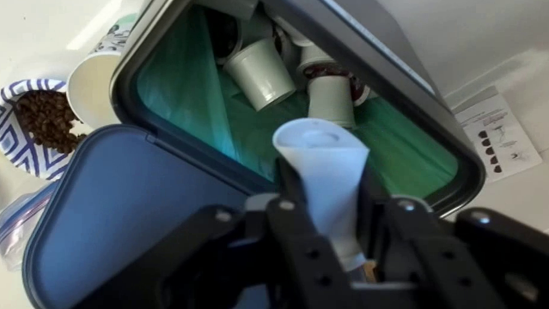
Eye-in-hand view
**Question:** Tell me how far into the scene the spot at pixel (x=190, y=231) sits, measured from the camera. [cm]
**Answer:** 11.3

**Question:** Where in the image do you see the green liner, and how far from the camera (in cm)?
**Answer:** (x=189, y=88), 29.3 cm

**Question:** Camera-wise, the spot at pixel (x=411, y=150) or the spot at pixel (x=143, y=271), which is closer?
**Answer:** spot at pixel (x=143, y=271)

